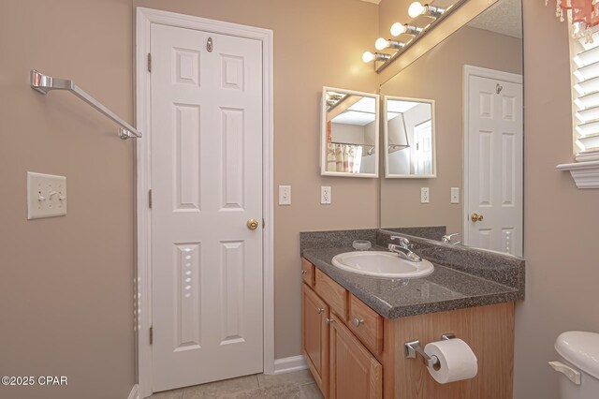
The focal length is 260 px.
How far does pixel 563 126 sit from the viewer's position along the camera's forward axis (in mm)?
852

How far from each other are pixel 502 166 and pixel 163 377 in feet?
6.83

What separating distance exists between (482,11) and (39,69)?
1.65 meters

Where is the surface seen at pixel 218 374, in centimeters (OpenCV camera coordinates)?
(-51, 109, 160)

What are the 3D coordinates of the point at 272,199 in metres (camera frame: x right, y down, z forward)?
(-0.18, 0.00, 1.68)

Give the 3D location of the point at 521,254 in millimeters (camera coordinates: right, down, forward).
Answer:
(842, 207, 971)

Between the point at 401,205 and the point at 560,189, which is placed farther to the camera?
the point at 401,205

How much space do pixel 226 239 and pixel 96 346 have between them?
759 millimetres

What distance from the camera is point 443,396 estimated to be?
0.89 meters

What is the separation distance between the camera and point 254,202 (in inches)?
65.3

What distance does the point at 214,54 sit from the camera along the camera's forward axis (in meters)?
1.58

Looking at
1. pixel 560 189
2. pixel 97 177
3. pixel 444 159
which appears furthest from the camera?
pixel 444 159

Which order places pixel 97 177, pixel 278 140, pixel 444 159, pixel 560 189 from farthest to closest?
1. pixel 278 140
2. pixel 444 159
3. pixel 97 177
4. pixel 560 189

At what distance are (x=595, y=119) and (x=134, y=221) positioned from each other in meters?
1.99

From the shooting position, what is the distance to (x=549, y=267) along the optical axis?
0.88m

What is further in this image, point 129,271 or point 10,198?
point 129,271

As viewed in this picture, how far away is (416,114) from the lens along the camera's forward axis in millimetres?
1567

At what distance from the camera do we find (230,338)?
163 cm

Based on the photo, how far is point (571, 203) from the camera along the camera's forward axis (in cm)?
83

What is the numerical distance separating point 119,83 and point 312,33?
123 cm

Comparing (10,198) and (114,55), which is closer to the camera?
(10,198)

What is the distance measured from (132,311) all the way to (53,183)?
941 millimetres

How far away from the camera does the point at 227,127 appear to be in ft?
5.27
